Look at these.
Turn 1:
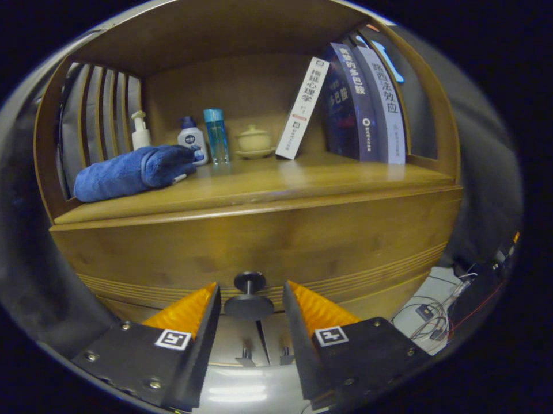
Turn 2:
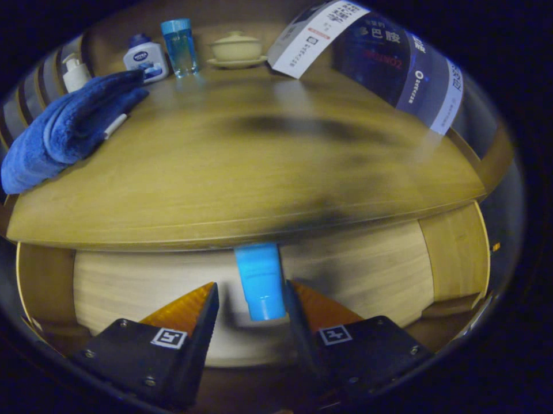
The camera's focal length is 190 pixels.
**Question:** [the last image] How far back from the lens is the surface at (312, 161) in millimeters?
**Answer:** 86 millimetres

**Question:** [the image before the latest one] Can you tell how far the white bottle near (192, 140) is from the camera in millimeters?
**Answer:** 362 millimetres

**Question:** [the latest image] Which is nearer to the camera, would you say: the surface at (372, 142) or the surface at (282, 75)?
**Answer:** the surface at (372, 142)

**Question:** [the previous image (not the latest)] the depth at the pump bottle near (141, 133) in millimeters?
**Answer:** 307 millimetres

